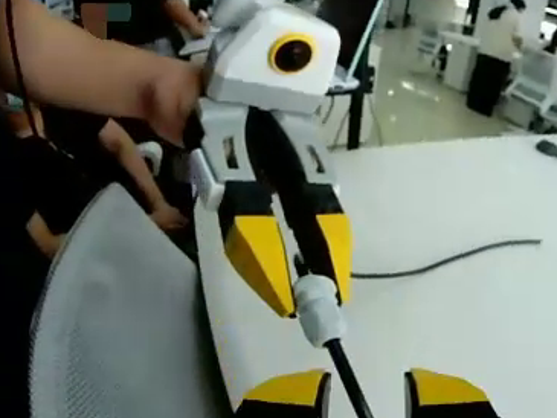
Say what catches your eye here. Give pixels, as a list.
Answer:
- thin black cable [362, 414]

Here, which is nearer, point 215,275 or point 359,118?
point 215,275

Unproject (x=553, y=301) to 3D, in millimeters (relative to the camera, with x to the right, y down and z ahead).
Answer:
(379, 134, 319)

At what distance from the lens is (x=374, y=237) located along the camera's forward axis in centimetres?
45.3

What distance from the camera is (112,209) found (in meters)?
0.31

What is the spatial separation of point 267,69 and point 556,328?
17.68 inches

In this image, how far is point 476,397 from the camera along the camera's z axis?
0.07m

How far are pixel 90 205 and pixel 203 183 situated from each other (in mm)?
211

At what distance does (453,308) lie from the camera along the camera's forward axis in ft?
1.12

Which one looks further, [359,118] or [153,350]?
[359,118]

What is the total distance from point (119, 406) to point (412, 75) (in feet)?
15.44

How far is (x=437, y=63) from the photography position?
371.4cm

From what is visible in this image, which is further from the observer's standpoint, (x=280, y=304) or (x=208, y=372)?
(x=208, y=372)

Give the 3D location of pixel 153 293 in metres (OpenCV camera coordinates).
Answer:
(-0.140, 0.089, 0.327)

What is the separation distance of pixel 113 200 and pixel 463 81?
4124mm

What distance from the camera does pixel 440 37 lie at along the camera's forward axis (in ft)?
11.38

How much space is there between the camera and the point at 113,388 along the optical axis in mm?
213

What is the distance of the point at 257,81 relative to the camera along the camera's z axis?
17.0 cm
